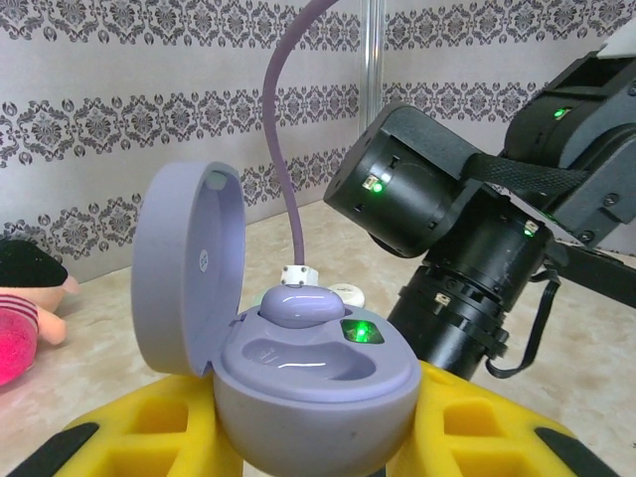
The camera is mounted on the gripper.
Query: Checking: how far is the open case located at 318,402 from the surface at 596,258?
[a] 30.9 inches
[b] 21.6 inches
Result: b
Query: How long would a straight line from the surface at 50,171 to the surface at 583,345 be?
[a] 51.4 inches
[b] 12.2 inches
[c] 25.0 inches
[d] 5.9 inches
Result: c
Query: What's the camera depth reading for the surface at 406,379?
[a] 2.6 inches
[b] 5.7 inches
Result: a
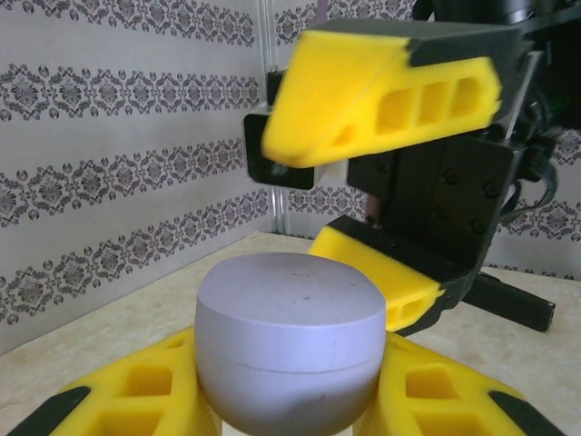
Query: Checking: how far is the surface at 244,71 from the lavender charging case located at 289,341?
[a] 33.2 inches
[b] 72.3 inches
[c] 15.3 inches
Result: a
Query: How long would a straight line from the surface at 320,215 to the surface at 251,300 be?
[a] 33.1 inches
[b] 51.7 inches
[c] 21.2 inches
Result: a
Query: What's the camera depth reading for the surface at 244,71?
[a] 250.1 inches
[b] 63.6 inches
[c] 32.1 inches
[d] 126.1 inches
Result: c
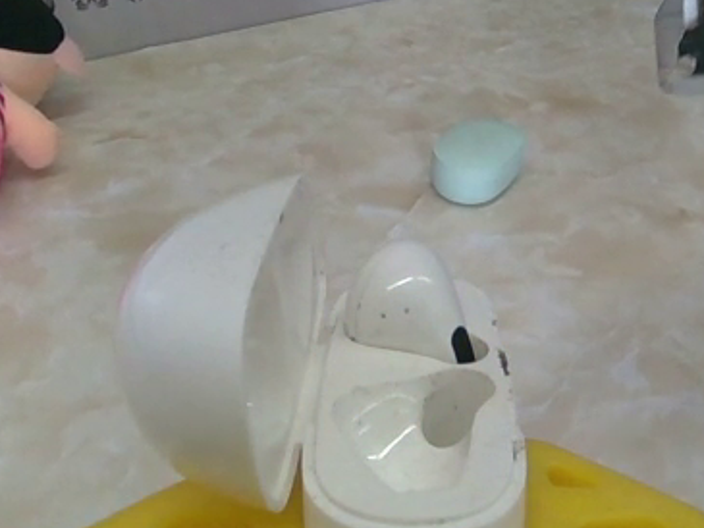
Query: Checking: how far is the surface at 649,93 from the mint oval case located at 479,157?
[a] 12.2 inches
[b] 7.4 inches
Result: b
Query: How long would a straight line from the charging case located at 404,463 to the surface at 633,291 be?
[a] 11.4 inches
[b] 24.5 inches
Result: a
Query: What's the camera depth reading for the mint oval case located at 479,157?
[a] 26.0 inches
[b] 79.7 inches
[c] 14.8 inches
[d] 45.5 inches
Result: c
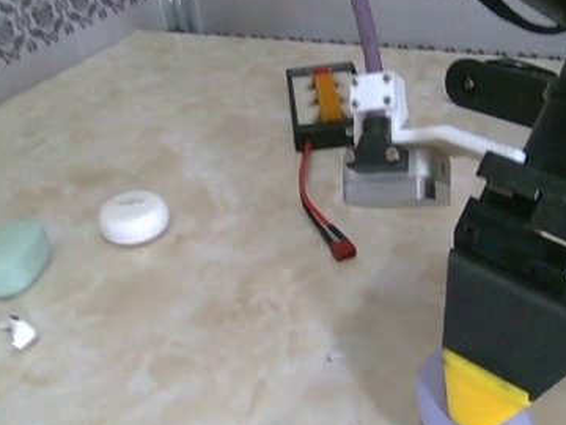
Query: Checking: how far is the tiny whitish earbud located at 22,332 from the surface at 283,321?
[a] 3.0 inches
[b] 5.9 inches
Result: b
Query: How long would a straight line from the red-tipped lead located at 323,224 to the white case located at 132,216 be?
[a] 1.7 inches
[b] 8.8 inches
[c] 5.1 inches
[d] 2.9 inches
Result: c
Query: What's the camera depth reading for the red-tipped lead located at 323,224?
[a] 33.3 inches
[b] 142.0 inches
[c] 68.8 inches
[d] 16.1 inches
Result: d
